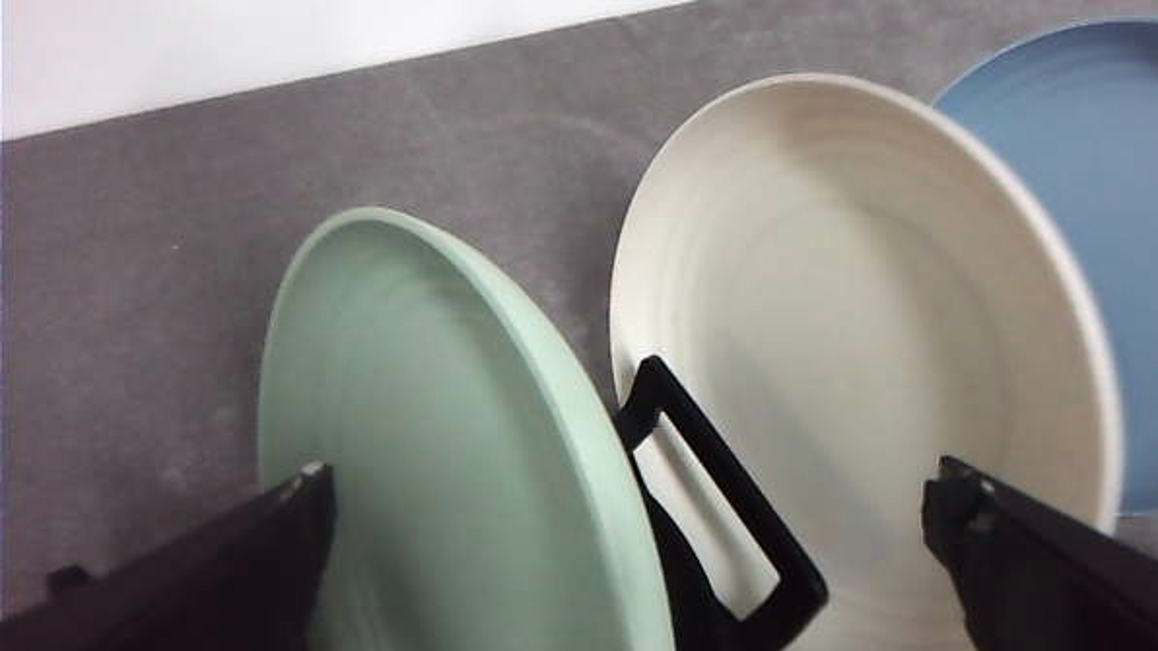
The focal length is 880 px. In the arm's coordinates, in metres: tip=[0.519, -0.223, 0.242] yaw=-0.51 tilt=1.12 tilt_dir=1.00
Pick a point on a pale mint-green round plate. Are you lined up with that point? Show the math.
Pale mint-green round plate: at (494, 636)
Spot straight below the gripper: (606, 618)
Gap right in the image ≈ -0.023 m
Gap up in the image ≈ 0.026 m (measured in the arm's xy plane; from this camera angle, the point appears below the landing spot)
Image right, in the arm's axes = (cos(yaw), sin(yaw)) = (cos(-0.51), sin(-0.51)) = (0.873, -0.488)
Image up, in the arm's axes = (-sin(yaw), cos(yaw)) = (0.488, 0.873)
Move = gap right × image right + gap up × image up = -0.023 × (0.873, -0.488) + 0.026 × (0.488, 0.873) = (-0.007, 0.034) m
Target = tip + move = (0.519, -0.223) + (-0.007, 0.034) = (0.512, -0.189) m
Distance to move = √((-0.007)² + 0.034²) = 0.035 m
Lined up (within 0.02 m)? 0.035 ≥ 0.02, so no
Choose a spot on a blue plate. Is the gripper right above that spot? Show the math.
Blue plate: at (1116, 115)
Spot straight below the gripper: (606, 618)
Gap right in the image ≈ 0.215 m
Gap up in the image ≈ 0.248 m
Image right, in the arm's axes = (cos(yaw), sin(yaw)) = (cos(-0.51), sin(-0.51)) = (0.873, -0.488)
Image up, in the arm's axes = (-sin(yaw), cos(yaw)) = (0.488, 0.873)
Move = gap right × image right + gap up × image up = 0.215 × (0.873, -0.488) + 0.248 × (0.488, 0.873) = (0.309, 0.112) m
Target = tip + move = (0.519, -0.223) + (0.309, 0.112) = (0.828, -0.111) m
Distance to move = √(0.309² + 0.112²) = 0.329 m
Lined up (within 0.02 m)? 0.329 ≥ 0.02, so no
